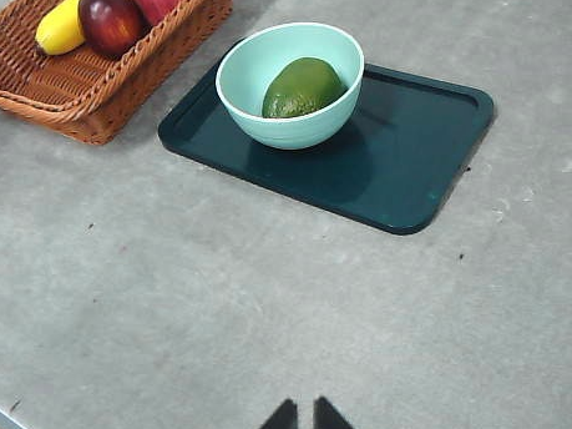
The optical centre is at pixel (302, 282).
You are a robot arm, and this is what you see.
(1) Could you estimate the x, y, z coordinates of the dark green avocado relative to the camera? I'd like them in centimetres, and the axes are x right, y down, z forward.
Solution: [-0.1, -15.4, 44.6]
